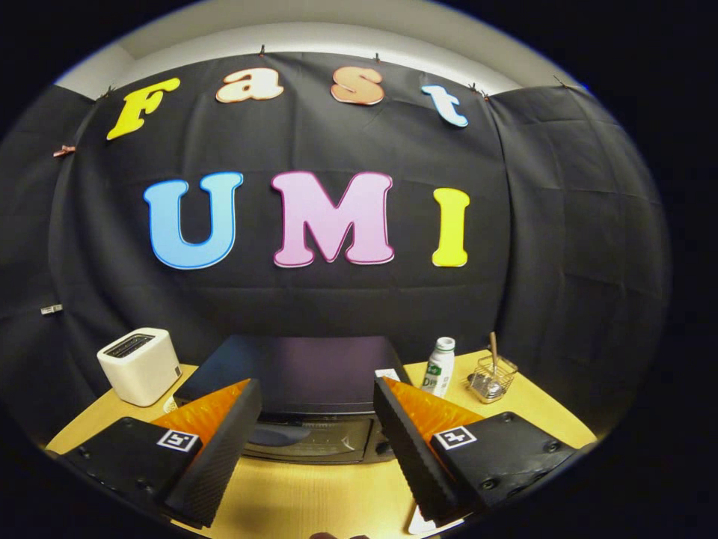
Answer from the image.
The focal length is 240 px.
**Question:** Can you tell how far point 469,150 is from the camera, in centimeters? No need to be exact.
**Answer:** 83 cm

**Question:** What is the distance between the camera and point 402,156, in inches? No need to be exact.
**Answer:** 30 in

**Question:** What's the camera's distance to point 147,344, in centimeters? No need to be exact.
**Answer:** 36 cm

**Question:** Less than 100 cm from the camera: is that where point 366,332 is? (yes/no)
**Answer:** Yes

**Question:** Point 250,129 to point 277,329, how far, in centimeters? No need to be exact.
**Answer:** 74 cm

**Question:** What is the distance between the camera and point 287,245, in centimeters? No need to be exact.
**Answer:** 68 cm

